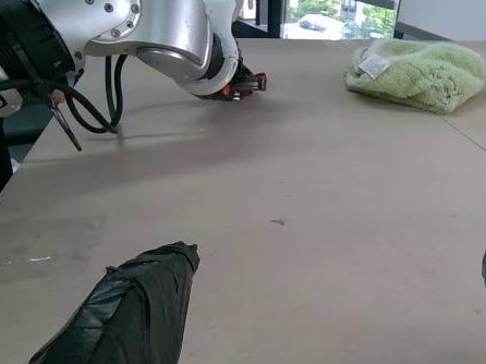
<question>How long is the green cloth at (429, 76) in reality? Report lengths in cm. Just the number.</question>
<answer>14.9</answer>
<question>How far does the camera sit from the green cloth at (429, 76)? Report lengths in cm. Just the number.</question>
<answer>44.3</answer>
